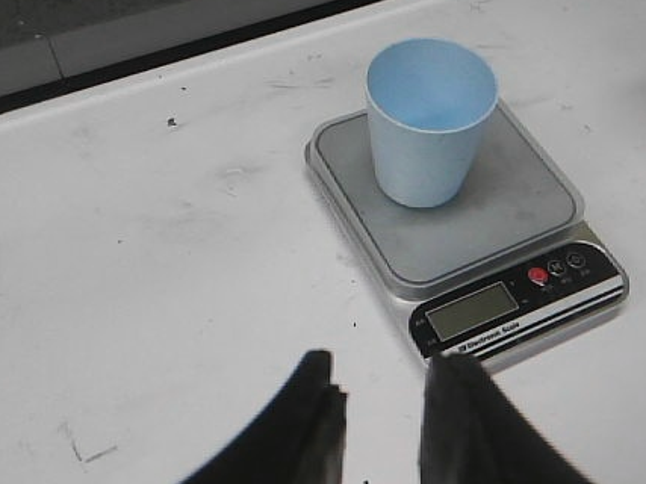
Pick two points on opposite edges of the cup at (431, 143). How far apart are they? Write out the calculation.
Actual size ~ 9.8 cm
Edge pixels: (431, 40), (431, 206)
Size in pixels = 206 - 40 = 166 px
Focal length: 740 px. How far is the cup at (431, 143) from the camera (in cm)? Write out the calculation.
Distance = focal length * actual size / size in pixels = 740 * 9.8 / 166 = 43.7 cm
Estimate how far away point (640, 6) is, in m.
0.661
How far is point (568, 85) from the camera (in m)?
0.595
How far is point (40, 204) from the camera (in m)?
0.493
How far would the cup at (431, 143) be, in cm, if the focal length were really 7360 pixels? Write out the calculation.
Distance = focal length * actual size / size in pixels = 7360 * 9.8 / 166 = 434.5 cm
